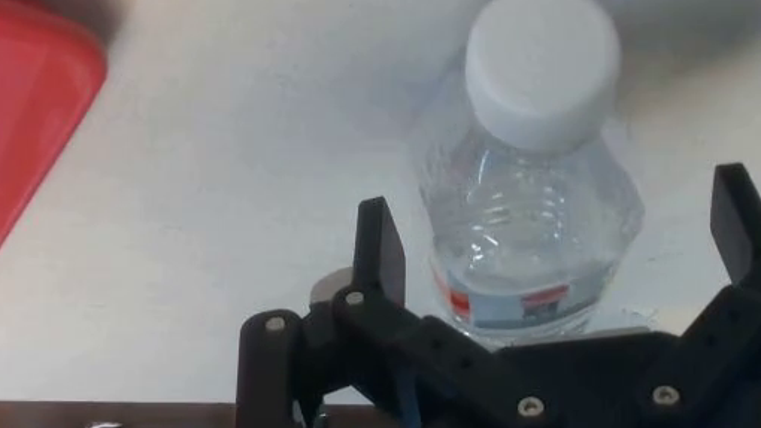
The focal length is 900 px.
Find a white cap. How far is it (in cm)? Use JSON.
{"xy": [542, 64], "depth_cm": 18.5}
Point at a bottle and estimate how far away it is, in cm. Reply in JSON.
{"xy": [536, 212], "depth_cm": 22.3}
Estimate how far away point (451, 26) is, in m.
0.234
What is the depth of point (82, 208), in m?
0.332
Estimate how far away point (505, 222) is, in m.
0.226
